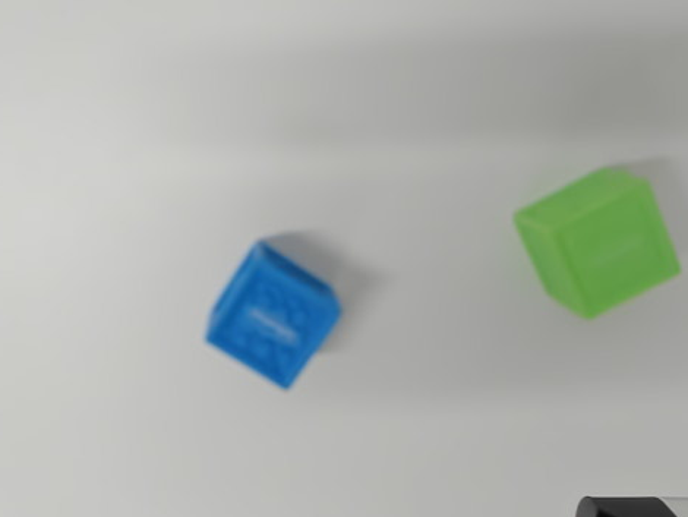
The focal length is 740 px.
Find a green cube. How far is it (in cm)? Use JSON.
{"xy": [597, 240], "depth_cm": 37.8}
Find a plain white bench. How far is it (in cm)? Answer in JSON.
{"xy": [37, 183], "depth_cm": 41.3}
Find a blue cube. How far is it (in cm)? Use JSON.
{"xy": [274, 315], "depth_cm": 38.7}
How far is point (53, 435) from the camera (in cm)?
45.5
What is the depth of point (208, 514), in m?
0.473
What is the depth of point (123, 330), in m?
0.438
